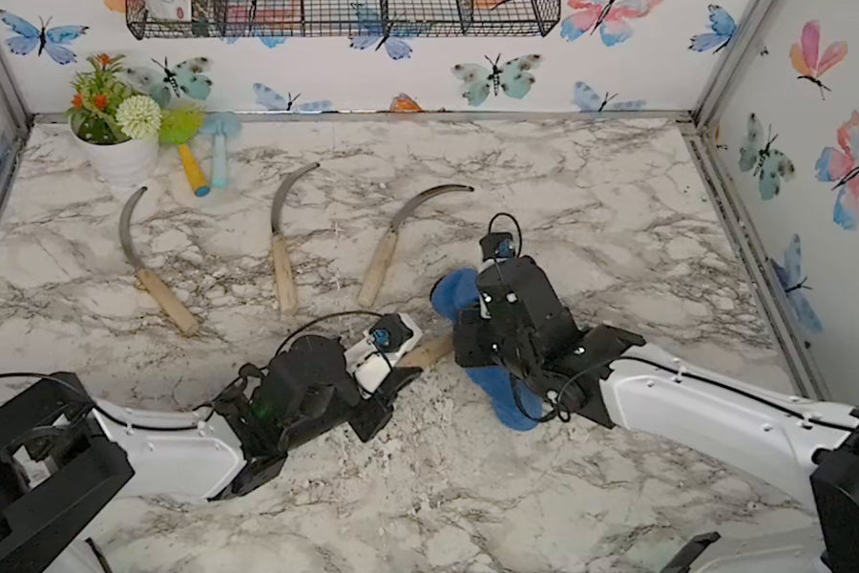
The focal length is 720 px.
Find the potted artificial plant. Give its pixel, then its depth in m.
(115, 124), 1.025 m
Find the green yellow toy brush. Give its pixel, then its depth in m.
(180, 128), 1.197 m
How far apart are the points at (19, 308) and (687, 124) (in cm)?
111.7
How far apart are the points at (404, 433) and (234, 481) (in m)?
0.321
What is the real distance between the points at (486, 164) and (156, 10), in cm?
56.4
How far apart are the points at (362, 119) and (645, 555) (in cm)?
74.6
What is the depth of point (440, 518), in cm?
83.0
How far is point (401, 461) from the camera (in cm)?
86.9
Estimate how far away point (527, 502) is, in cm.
84.2
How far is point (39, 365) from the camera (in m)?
0.956
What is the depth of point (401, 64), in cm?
119.9
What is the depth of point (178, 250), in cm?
105.9
